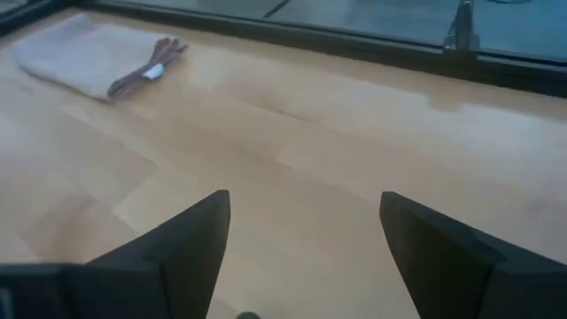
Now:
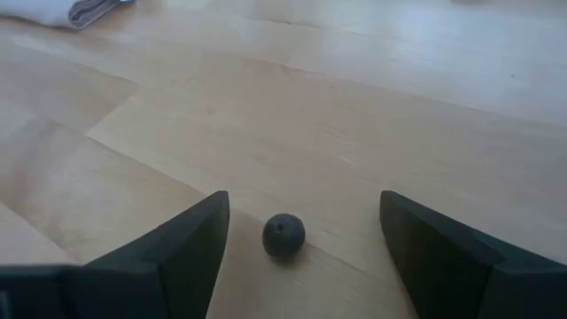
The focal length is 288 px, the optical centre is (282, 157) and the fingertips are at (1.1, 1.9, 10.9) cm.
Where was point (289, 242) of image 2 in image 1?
out of view
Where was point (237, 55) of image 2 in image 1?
[238, 143]
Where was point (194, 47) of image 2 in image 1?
[204, 131]
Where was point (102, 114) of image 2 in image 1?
[127, 190]
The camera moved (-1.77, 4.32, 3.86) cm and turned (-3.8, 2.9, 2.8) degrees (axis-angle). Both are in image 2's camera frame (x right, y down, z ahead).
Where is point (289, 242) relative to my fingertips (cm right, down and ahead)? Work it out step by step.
Same point in image 1: out of view, so can't triangulate
Depth ≈ 10.1 cm
Right of the camera = (x − centre x) × depth / focal length = (289 − 282) × 10.1 / 288 = 0.2 cm
Down from the camera = (y − centre y) × depth / focal length = (242 − 157) × 10.1 / 288 = 3.0 cm
From the fingertips = (right, down, depth) − fingertips = (0.2, 3.0, 10.1) − (1.1, 1.9, 10.9) = (-0.9, 1.1, -0.8) cm
Between the fingers? yes
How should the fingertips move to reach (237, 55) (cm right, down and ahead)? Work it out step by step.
Same point in image 1: (238, 143)
Lens distortion: small
Without the rotation = (238, 143) rotated by (3.8, -2.9, -2.8) degrees = (222, 126)
Disparity in y = 126 − 55 = 71 px
Pixels from centre = 126 − 157 = -31 px
Depth = (focal length × move down − pixels from centre × move ahead) / disparity = (288 × 4.32 − (-31) × 3.86) / 71 = (1244.16 − (-119.66)) / 71 = 1363.82 / 71 = 19.2 cm
Right of the camera = (x − centre x) × depth / focal length = (237 − 282) × 19.2 / 288 = -3.0 cm
Down from the camera = (y − centre y) × depth / focal length = (55 − 157) × 19.2 / 288 = -6.8 cm
From the fingertips = (right, down, depth) − fingertips = (-3.0, -6.8, 19.2) − (1.1, 1.9, 10.9) = (-4.1, -8.7, 8.3) cm
Between the fingers? no
